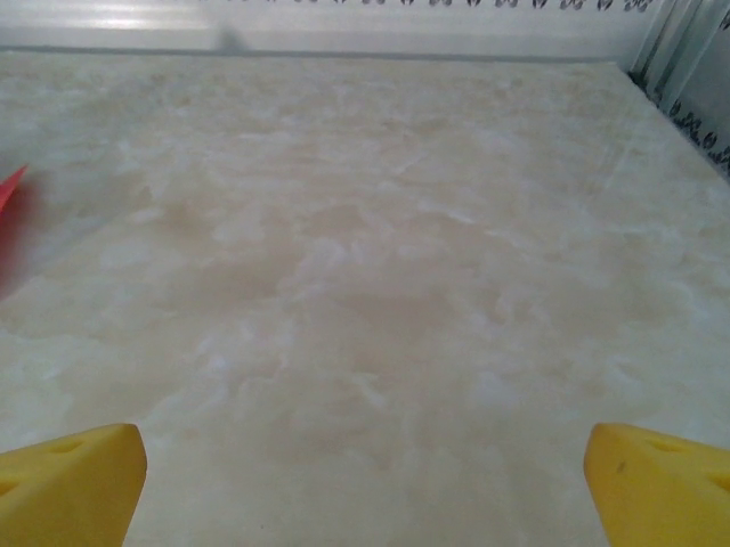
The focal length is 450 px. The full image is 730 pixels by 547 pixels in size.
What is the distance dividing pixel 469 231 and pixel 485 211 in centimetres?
2.1

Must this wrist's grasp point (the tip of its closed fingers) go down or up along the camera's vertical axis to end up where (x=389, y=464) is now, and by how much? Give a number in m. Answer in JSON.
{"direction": "down", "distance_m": 0.032}

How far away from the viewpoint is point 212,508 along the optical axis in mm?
150

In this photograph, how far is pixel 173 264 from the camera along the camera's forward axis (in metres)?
0.224

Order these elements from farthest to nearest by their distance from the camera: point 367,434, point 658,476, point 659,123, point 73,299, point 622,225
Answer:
point 659,123 > point 622,225 > point 73,299 > point 367,434 > point 658,476

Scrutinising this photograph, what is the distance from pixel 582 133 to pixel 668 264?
0.431 ft

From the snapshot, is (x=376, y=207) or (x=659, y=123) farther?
(x=659, y=123)

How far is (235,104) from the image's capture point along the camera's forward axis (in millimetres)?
333

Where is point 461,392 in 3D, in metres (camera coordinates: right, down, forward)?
(0.039, 0.047, 0.182)

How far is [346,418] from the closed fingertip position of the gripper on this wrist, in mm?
83

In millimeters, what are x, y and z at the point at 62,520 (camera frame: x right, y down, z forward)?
(-47, 38, 70)

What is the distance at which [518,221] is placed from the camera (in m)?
0.255

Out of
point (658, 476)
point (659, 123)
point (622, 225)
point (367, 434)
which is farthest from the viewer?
point (659, 123)

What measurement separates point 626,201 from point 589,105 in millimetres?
123

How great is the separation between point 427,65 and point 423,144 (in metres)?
0.127

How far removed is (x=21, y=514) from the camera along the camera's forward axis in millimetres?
62

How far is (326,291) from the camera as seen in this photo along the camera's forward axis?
216 mm

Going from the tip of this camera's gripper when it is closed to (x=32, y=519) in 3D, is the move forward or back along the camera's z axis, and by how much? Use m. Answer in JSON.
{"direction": "back", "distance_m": 0.030}

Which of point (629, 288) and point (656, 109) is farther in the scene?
point (656, 109)

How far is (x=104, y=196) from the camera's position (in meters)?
0.257

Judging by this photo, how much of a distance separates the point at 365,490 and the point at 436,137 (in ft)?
0.782

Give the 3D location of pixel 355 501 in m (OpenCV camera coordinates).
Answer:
(-0.003, 0.077, 0.153)

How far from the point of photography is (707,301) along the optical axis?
22.0 centimetres

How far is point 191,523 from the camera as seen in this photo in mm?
147

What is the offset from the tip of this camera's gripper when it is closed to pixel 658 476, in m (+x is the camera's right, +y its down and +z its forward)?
(0.048, -0.003, -0.020)

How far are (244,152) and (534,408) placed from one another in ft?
0.752

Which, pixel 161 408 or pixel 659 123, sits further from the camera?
pixel 659 123
